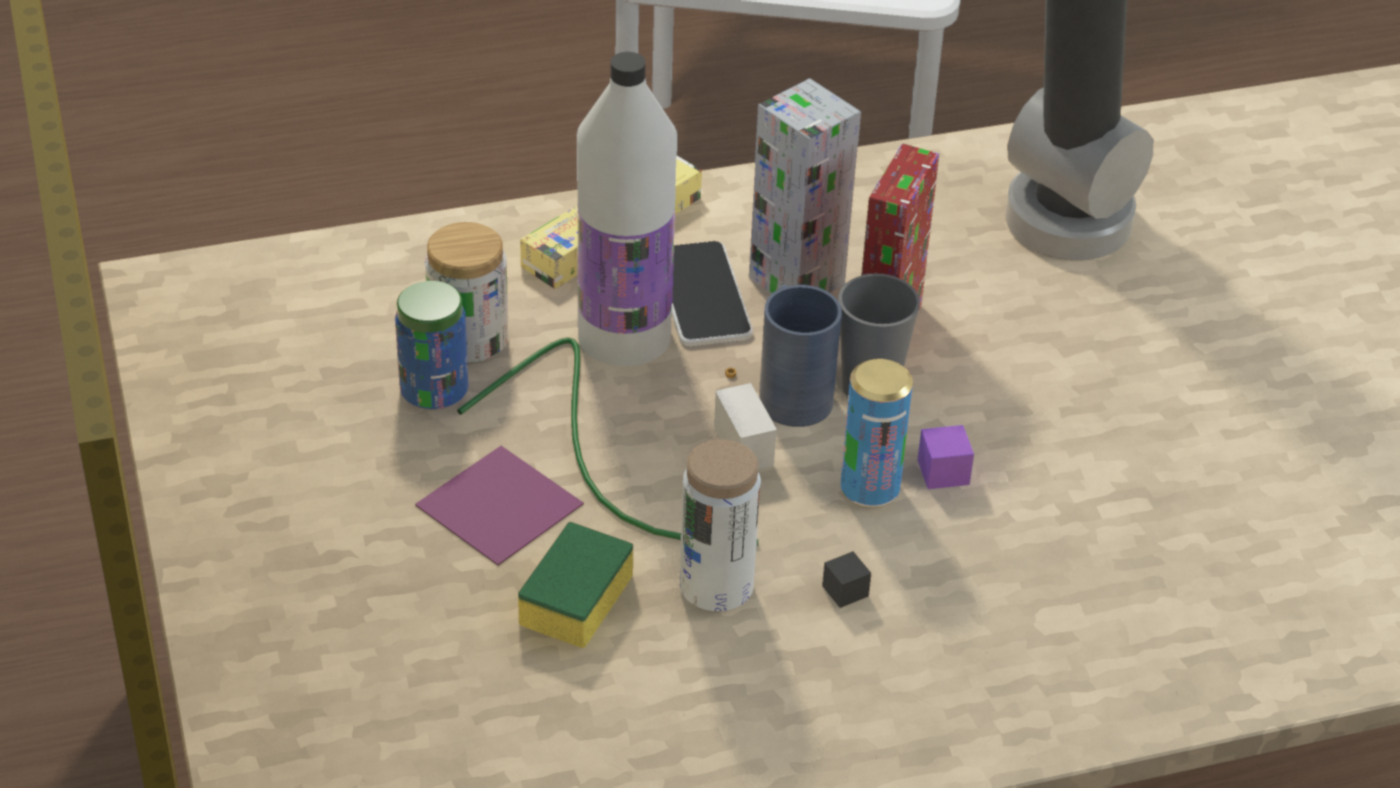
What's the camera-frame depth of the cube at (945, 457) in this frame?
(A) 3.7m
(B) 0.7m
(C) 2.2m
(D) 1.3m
(C)
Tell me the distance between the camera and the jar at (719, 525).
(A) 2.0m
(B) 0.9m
(A)
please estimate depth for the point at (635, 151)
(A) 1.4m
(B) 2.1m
(B)
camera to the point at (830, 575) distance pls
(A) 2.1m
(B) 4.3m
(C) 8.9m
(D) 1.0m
(A)
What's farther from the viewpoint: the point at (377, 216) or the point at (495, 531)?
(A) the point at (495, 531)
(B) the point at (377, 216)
(B)
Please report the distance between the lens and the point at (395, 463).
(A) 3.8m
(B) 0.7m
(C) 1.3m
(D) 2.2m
(D)
